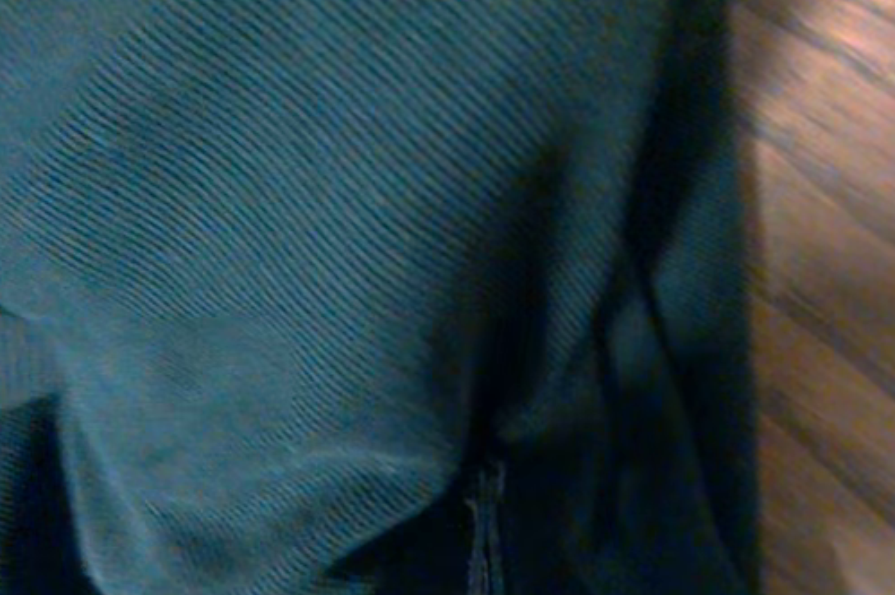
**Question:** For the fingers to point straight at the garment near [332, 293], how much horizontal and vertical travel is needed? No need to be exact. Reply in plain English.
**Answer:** Shift 21 millimetres to the left and 37 millimetres up.

